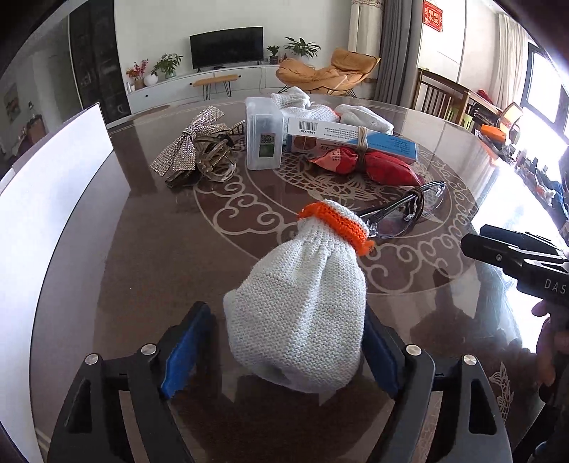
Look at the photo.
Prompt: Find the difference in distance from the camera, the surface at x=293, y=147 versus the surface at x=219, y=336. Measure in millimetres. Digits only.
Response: 88

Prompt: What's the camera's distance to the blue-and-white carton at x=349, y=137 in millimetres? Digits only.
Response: 172

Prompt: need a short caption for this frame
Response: Knit glove and assorted items at a dark table

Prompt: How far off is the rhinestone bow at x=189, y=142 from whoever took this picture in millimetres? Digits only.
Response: 159

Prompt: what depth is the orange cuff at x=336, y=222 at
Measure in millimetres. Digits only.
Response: 98

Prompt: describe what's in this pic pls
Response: A white knit glove with an orange cuff is in the foreground above a dark patterned table, with black gripper parts at the edges and a pile of small items behind it, including a silver bow and a blue-and-white box, in a bright room.

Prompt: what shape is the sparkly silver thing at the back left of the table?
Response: It's shaped like a bow.

